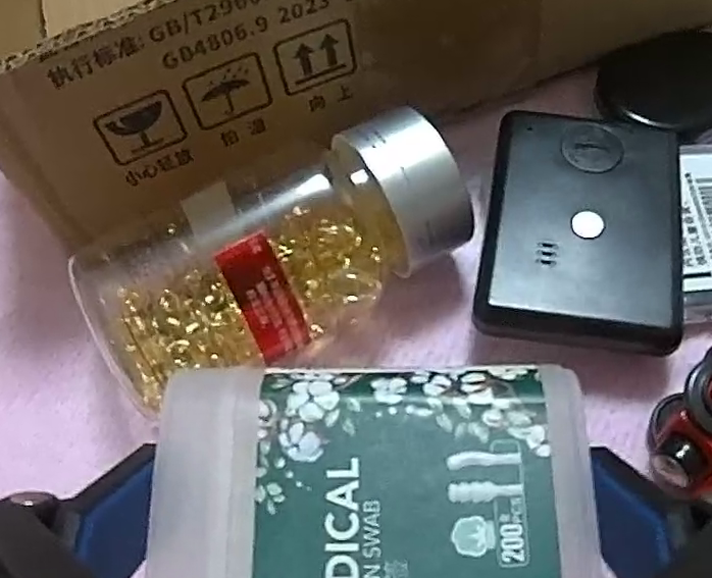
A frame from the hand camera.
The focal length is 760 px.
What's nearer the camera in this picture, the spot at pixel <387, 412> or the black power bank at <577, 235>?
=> spot at pixel <387, 412>
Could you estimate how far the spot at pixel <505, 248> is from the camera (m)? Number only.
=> 0.18
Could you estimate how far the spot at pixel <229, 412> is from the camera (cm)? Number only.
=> 14
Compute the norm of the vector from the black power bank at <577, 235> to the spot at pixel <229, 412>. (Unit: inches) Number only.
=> 4
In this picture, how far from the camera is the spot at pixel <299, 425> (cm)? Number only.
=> 13
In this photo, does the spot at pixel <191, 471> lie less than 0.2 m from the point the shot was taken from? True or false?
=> True
